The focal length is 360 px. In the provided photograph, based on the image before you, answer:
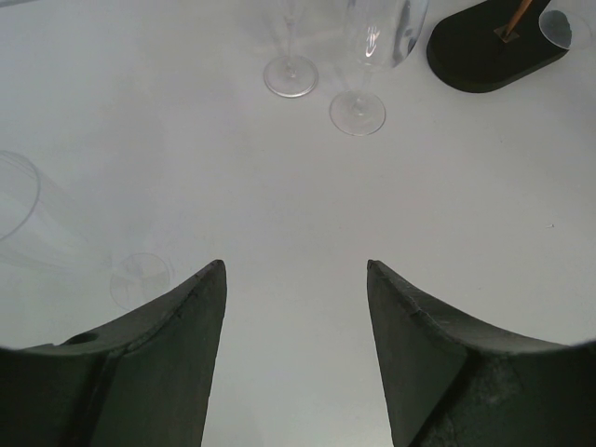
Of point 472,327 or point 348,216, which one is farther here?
point 348,216

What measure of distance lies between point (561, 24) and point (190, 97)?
0.515m

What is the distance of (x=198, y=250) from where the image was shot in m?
0.381

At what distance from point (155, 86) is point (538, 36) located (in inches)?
19.86

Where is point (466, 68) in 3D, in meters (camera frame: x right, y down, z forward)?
(0.208, -0.196, 0.453)

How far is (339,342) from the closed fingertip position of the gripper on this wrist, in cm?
22.8

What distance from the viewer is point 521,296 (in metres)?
0.370

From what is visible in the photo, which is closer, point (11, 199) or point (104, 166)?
point (11, 199)

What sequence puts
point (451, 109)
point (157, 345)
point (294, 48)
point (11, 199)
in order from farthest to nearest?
point (294, 48)
point (451, 109)
point (11, 199)
point (157, 345)

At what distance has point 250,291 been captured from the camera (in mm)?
368

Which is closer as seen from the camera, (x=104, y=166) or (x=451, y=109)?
(x=104, y=166)

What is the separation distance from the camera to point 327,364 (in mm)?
345

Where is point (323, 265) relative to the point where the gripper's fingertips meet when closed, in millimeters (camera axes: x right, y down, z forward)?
(26, 25, 229)

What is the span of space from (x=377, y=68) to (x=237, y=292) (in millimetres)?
260

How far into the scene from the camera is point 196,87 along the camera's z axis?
45.5cm

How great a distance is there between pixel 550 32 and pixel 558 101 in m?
0.109

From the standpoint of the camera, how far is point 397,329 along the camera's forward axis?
0.103m

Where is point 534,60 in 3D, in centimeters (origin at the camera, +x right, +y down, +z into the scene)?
(29.9, -21.0, 45.9)

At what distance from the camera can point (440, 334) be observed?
0.246 ft

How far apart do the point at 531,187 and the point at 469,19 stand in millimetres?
246

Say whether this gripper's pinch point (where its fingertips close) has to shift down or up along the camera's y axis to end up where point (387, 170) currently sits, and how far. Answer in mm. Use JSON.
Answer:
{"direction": "up", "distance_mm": 80}

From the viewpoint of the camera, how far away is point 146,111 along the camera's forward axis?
44.0 cm

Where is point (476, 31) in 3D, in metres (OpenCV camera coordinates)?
(0.232, -0.255, 0.474)

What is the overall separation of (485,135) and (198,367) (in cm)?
44.4

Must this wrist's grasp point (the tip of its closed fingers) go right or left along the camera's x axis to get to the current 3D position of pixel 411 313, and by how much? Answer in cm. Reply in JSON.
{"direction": "right", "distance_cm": 3.0}

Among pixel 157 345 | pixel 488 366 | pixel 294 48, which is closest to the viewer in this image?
pixel 488 366

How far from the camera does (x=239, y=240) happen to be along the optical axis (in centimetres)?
38.6
